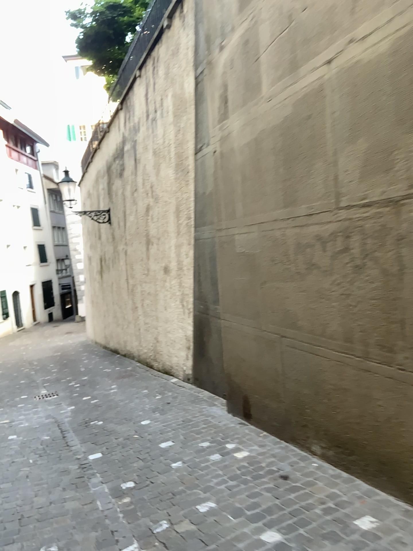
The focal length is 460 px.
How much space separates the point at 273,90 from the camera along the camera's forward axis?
3379mm

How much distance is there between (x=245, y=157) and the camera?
388cm

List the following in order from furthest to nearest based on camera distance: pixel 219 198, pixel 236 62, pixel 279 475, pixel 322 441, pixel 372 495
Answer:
pixel 219 198 > pixel 236 62 > pixel 322 441 > pixel 279 475 > pixel 372 495

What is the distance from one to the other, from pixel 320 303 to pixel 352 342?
373 mm

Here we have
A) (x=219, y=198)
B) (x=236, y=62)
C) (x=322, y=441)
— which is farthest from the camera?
(x=219, y=198)

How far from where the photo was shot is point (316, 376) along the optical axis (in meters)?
3.20

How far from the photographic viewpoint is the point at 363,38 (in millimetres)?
2510

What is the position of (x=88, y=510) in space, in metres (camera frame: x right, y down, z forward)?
(-0.75, 1.54, 2.95)

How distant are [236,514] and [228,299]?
2.23 metres

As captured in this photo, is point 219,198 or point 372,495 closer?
point 372,495

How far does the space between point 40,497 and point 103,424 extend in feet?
5.18

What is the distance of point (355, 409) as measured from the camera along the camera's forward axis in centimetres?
284

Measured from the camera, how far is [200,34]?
471cm

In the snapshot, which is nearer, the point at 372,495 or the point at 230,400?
the point at 372,495

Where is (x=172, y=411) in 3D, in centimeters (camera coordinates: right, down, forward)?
(-36, 151, 493)

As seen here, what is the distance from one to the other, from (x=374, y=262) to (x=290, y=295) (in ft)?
3.06

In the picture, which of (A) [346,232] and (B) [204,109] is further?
(B) [204,109]

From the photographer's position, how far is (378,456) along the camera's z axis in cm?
268

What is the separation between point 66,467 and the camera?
12.1 feet

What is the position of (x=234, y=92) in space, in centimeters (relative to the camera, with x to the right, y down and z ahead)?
(25, -153, 399)

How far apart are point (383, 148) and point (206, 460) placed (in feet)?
8.08

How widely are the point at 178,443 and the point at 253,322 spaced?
1.20m

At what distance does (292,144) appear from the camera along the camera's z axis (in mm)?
3203
